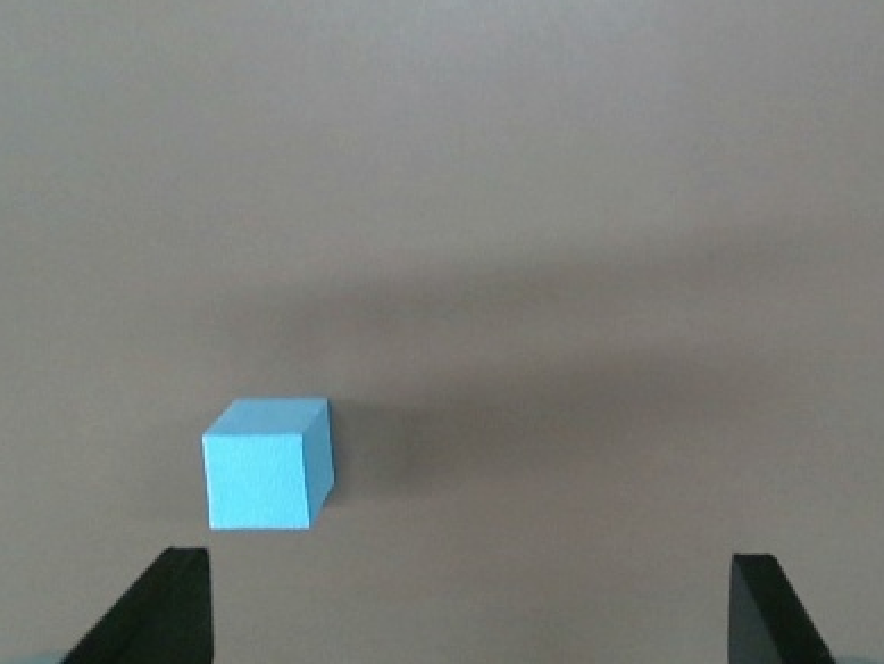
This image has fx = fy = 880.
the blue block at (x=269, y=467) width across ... 7.9 centimeters
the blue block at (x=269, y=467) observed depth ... 51.2 centimeters
